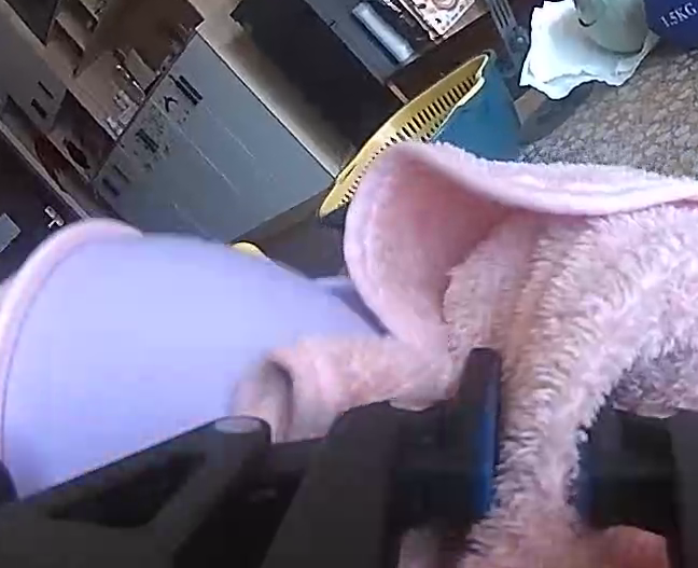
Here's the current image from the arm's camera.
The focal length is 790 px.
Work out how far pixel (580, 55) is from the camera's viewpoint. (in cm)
60.0cm.
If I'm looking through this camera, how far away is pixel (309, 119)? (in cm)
327.4cm.
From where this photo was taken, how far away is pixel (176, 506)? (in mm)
75mm.
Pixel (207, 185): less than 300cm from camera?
No.
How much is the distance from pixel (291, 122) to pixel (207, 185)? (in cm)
100.4cm.
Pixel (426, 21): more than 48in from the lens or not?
Yes.
